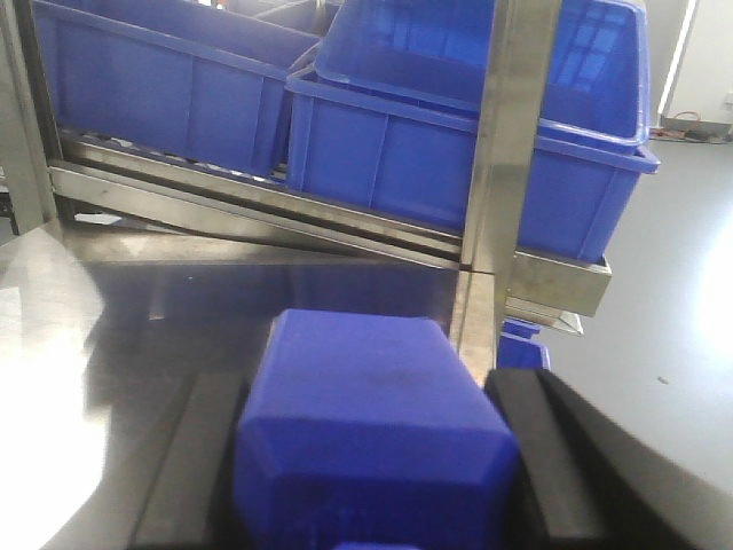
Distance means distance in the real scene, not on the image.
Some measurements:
Any idea how far point (348, 528) is from point (654, 413)?
1808 mm
Kindly provide the distance between point (692, 371) and point (113, 262).
1788 mm
what is distance between point (143, 67) and point (47, 386)
490 mm
Could you estimate how far point (409, 298) is from the camera?
644 mm
Can you tell how far point (654, 413) is from the camera?
1634 mm
For this image, determine the depth of point (47, 386).
474 mm
